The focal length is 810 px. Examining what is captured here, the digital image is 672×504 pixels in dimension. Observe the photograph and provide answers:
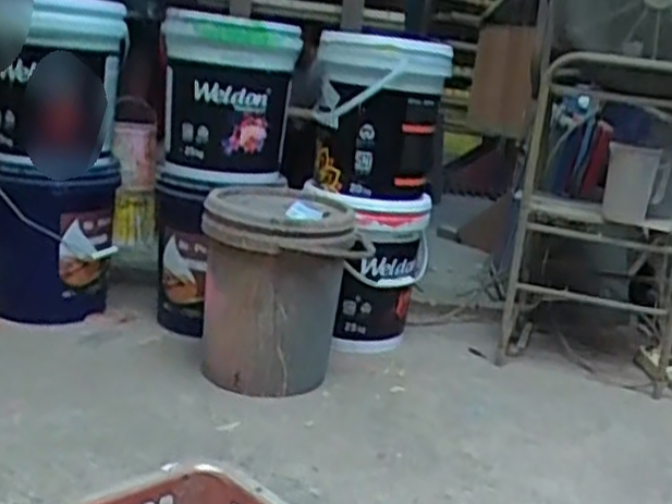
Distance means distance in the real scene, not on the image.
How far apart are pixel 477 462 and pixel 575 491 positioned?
0.18 meters

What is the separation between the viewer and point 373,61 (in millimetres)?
1717

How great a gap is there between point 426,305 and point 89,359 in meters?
0.91

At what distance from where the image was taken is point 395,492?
1.32 m

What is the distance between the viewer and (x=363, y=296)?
71.25 inches

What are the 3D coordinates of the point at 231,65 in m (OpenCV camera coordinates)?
(-0.221, -0.394, 1.737)

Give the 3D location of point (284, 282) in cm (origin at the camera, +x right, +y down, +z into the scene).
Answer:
(-9.7, 5.8, 155.0)

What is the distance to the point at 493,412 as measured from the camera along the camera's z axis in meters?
1.66

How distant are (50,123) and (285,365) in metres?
0.69

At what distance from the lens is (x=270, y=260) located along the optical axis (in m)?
1.51

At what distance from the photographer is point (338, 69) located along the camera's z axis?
1723mm

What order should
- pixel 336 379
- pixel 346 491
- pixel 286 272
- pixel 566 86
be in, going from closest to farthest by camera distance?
pixel 346 491 → pixel 286 272 → pixel 336 379 → pixel 566 86

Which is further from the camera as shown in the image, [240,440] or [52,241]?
[52,241]

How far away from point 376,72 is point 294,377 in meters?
0.66

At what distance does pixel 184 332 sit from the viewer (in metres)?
1.84

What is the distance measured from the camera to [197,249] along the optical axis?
1.77 metres

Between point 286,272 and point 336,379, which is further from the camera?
point 336,379

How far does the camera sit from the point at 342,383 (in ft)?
5.54

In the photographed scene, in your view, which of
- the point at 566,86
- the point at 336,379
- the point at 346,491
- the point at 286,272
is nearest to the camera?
the point at 346,491

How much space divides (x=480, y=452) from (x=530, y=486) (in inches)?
4.85

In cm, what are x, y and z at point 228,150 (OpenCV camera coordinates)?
(-22.7, -21.3, 173.0)

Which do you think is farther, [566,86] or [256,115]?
[566,86]

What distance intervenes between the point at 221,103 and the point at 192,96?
0.212 feet
